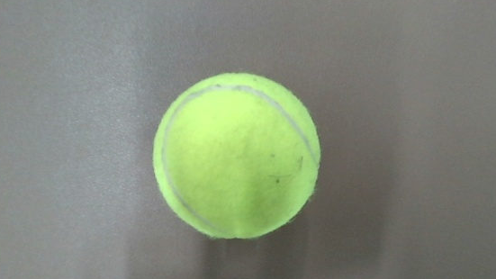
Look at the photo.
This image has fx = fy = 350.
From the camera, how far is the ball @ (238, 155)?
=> 4.8in
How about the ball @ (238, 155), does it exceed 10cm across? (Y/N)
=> N
